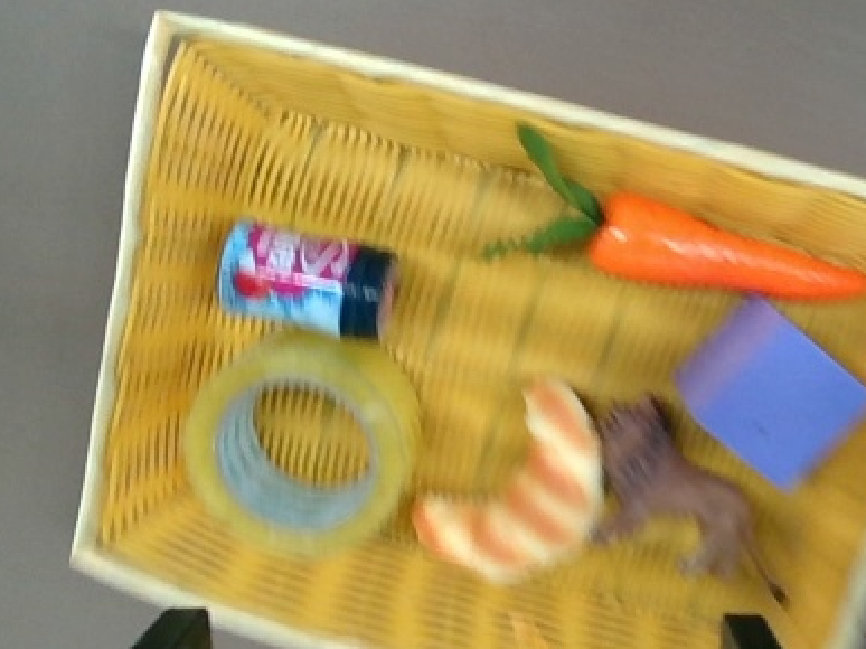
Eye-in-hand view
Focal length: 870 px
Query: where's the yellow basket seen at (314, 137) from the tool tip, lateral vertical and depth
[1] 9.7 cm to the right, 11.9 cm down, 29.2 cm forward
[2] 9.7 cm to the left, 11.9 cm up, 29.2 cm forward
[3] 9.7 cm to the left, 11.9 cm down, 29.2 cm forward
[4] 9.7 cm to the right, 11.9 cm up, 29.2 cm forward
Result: 2
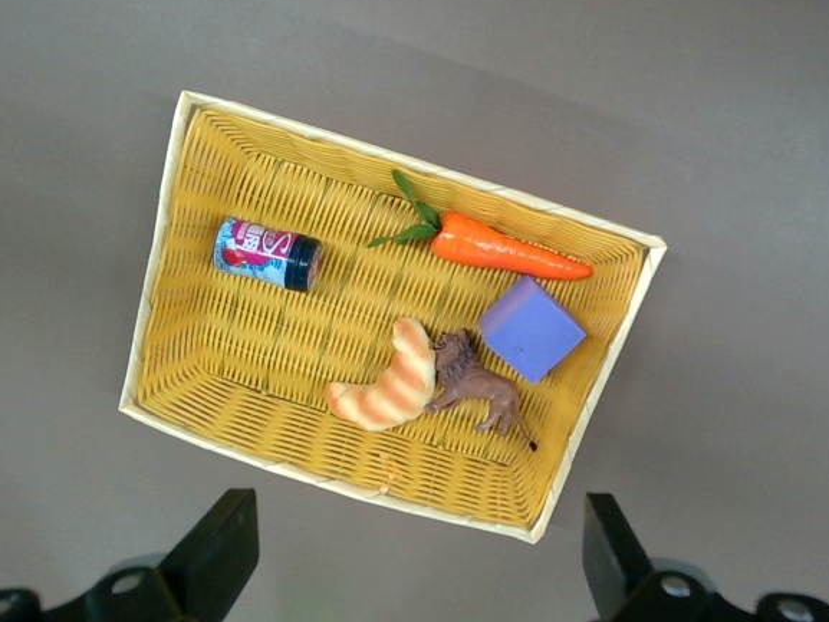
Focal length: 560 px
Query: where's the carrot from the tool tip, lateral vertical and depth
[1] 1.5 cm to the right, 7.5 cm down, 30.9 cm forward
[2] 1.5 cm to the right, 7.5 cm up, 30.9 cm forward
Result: 2
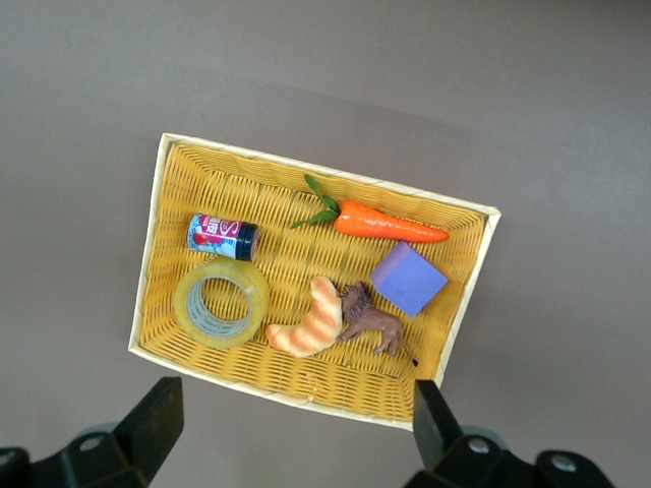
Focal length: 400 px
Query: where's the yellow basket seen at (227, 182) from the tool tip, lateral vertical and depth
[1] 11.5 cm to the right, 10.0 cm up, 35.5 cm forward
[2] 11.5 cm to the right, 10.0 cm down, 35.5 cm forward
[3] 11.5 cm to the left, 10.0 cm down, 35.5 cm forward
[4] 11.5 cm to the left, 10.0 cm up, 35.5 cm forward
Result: 4
